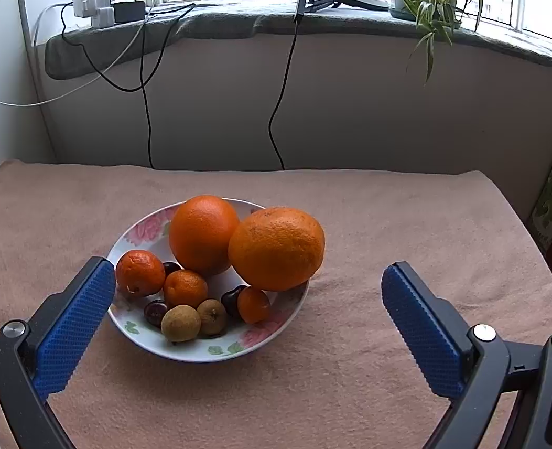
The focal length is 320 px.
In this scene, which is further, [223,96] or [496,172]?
[496,172]

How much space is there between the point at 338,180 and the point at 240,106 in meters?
0.213

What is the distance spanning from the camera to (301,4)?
0.404m

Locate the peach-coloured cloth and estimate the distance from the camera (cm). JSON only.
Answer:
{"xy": [297, 432], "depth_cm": 18.6}

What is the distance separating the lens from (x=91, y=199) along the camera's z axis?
0.373 m

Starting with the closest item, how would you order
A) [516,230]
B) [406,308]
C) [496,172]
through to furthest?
[406,308]
[516,230]
[496,172]

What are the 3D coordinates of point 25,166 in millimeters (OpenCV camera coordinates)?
(-430, -83, 428)

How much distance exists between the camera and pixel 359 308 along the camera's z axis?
26.7 cm

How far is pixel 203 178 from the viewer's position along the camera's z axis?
1.363 feet

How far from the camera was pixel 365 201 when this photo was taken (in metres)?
0.378

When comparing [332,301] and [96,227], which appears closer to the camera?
[332,301]

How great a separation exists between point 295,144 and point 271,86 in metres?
0.111

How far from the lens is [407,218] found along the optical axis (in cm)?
35.4

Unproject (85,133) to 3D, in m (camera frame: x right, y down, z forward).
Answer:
(-0.378, -0.170, 0.543)

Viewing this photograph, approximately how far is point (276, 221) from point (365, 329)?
11.9 centimetres

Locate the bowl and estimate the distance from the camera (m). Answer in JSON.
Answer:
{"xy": [161, 343], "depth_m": 0.213}

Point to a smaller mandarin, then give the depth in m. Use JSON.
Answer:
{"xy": [185, 289], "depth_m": 0.239}

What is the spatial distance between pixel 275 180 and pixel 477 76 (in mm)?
420

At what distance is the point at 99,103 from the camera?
50.0cm

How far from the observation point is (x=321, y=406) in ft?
0.659
